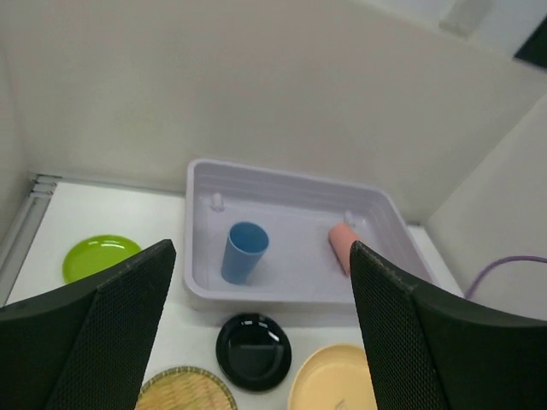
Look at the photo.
Compared with panning right, does panning the camera left carry less or more chance of the green plate at column 96, row 254 blocking the middle of the view?
[A] less
[B] more
B
If this photo were cut into a left photo and a right photo, which one, right or left, would the green plate at column 96, row 254 mostly be missing from?
[A] right
[B] left
A
Scanning the photo from its left edge to its right, does the centre come before or after the woven plate at column 189, row 388?
[A] after
[B] before
A
